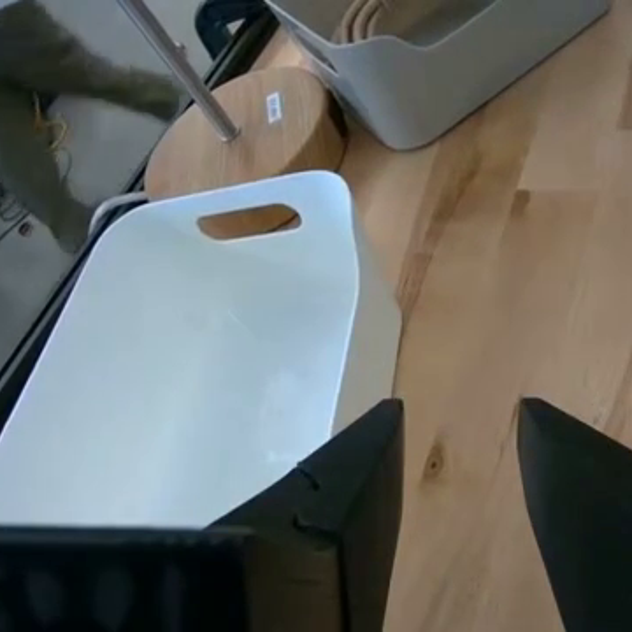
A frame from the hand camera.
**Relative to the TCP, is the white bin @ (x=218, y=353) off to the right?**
no

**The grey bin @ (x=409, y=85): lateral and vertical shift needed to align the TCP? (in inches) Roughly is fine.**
left 0 inches and up 3 inches

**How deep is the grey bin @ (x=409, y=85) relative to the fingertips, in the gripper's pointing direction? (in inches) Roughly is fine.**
10 inches

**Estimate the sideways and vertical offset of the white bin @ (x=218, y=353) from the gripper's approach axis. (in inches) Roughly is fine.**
left 4 inches and down 3 inches

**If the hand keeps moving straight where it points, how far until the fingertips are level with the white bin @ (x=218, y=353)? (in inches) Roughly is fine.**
8 inches

